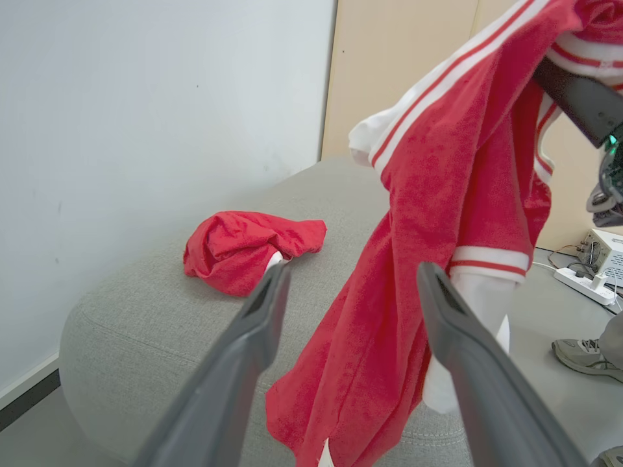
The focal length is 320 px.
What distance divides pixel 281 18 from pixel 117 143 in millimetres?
716

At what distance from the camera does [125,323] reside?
0.396 metres

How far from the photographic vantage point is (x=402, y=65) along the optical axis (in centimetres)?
124.8

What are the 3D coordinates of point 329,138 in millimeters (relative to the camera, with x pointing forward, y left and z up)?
(1497, -89, 443)

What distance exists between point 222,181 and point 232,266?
2.221 feet

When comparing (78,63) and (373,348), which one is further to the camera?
(78,63)

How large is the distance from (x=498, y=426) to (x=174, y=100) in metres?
0.865

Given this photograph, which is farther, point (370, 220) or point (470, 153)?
point (370, 220)

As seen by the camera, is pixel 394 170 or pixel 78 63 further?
pixel 78 63

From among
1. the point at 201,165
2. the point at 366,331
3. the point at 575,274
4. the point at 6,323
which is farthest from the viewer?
the point at 575,274

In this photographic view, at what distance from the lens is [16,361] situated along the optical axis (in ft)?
1.934

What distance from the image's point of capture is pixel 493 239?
0.170m

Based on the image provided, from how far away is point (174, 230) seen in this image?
2.894ft

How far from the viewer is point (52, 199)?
0.587 meters

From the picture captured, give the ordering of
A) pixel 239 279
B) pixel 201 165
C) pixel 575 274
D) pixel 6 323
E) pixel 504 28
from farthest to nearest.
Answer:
1. pixel 575 274
2. pixel 201 165
3. pixel 6 323
4. pixel 239 279
5. pixel 504 28

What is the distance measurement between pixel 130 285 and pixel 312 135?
50.44 inches

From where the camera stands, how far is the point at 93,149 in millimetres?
633

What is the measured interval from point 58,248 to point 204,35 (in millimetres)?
568

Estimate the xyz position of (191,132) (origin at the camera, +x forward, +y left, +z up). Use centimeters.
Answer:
(84.6, 30.0, 25.5)

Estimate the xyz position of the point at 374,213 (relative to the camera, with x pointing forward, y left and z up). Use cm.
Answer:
(66.4, -13.6, 4.3)

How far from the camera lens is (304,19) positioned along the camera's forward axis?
1203mm

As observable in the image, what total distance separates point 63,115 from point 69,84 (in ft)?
0.171

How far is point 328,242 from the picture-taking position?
53.7 centimetres
